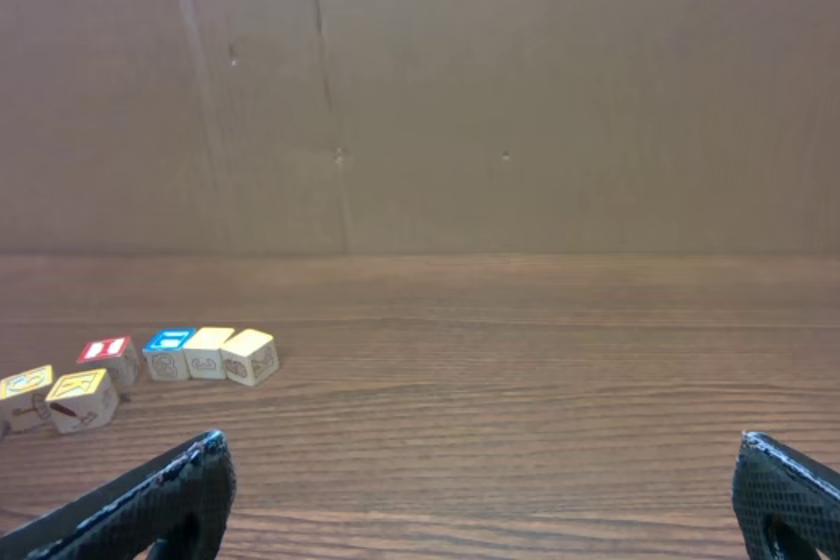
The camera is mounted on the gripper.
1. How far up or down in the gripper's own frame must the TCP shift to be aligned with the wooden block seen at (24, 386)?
15.3 cm down.
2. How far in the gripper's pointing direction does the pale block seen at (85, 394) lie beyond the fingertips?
21.4 cm.
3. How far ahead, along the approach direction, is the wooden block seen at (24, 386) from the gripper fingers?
22.1 cm.
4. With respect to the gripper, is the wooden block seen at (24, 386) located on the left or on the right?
Left.
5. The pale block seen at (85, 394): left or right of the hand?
Left.
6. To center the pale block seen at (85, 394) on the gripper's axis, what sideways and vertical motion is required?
27.4 cm left, 15.5 cm down.
